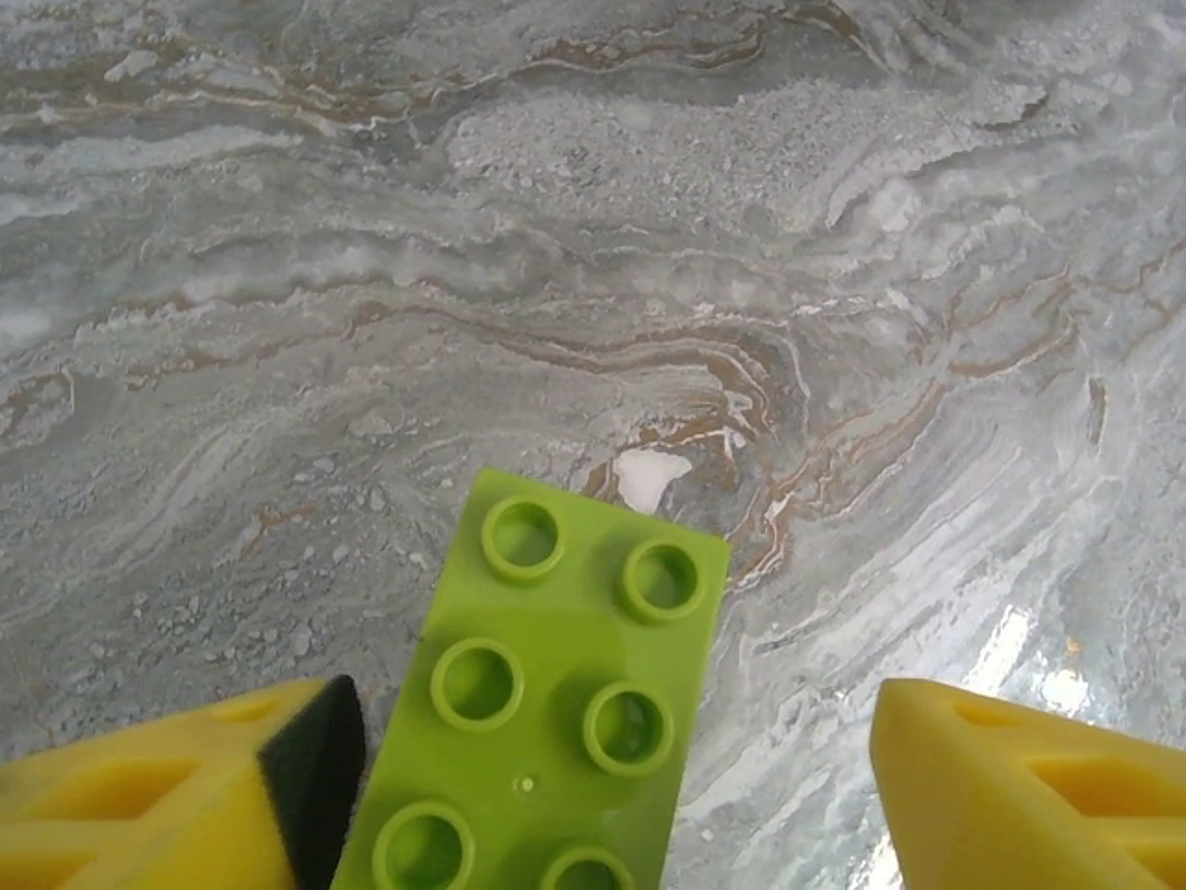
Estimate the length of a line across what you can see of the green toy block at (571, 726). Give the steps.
Real span ≈ 3.0 cm
Edges: (407, 677), (684, 761)
Span in pixels = √((684 − 407)² + (761 − 677)²) = 289 px
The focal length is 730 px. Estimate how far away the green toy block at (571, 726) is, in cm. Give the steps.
Depth = focal length × real span ÷ span in pixels = 730 × 3.0 ÷ 289 = 7.6 cm
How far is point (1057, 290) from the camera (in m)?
0.24
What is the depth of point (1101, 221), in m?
0.26
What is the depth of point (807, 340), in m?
0.22
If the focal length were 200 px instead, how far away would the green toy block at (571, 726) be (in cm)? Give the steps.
Depth = focal length × real span ÷ span in pixels = 200 × 3.0 ÷ 289 = 2.1 cm
